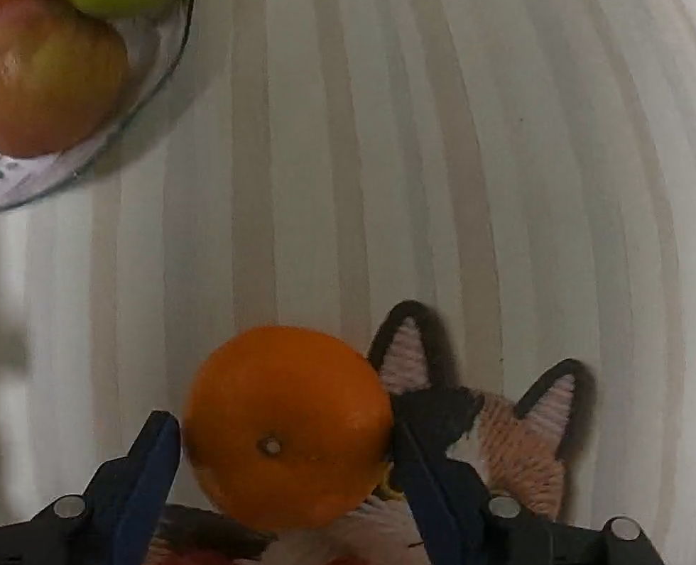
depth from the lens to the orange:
4 inches
